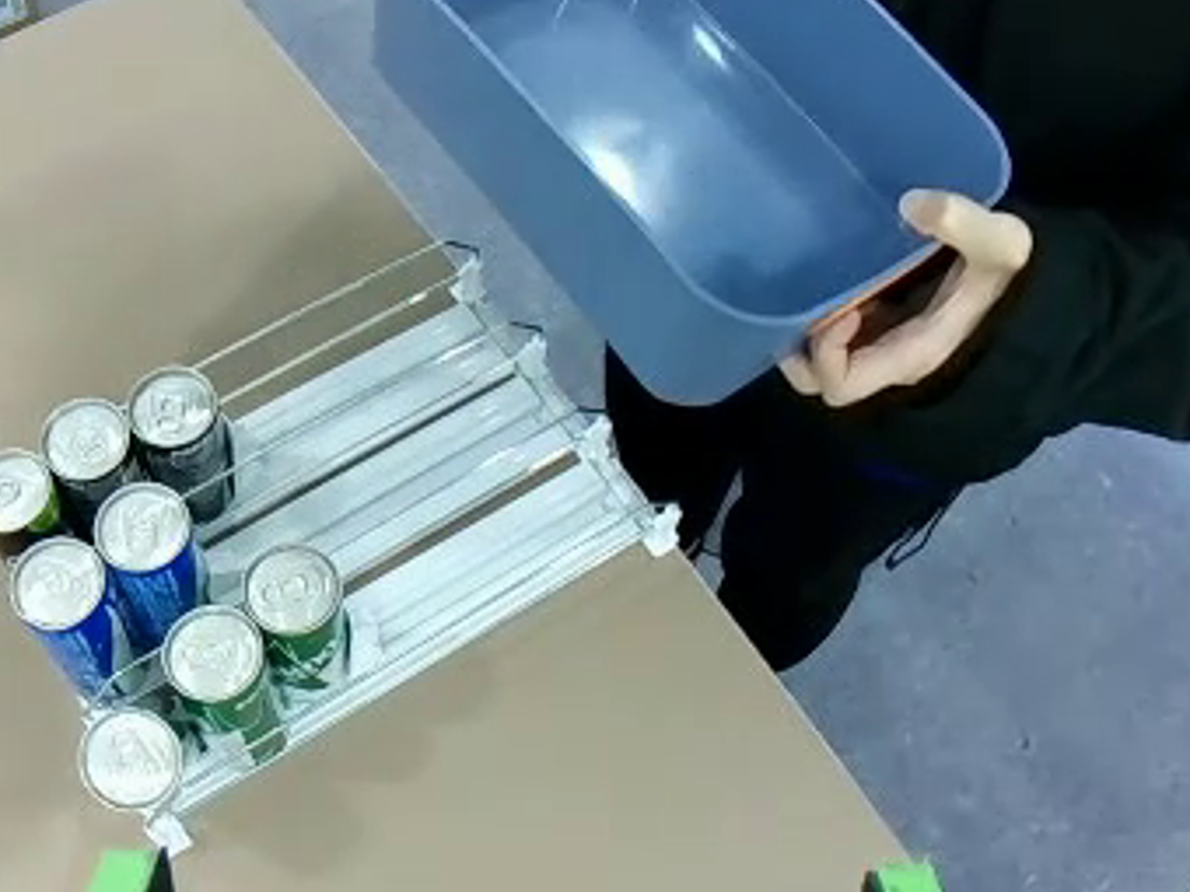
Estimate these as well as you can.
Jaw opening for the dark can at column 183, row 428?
2.1 inches.

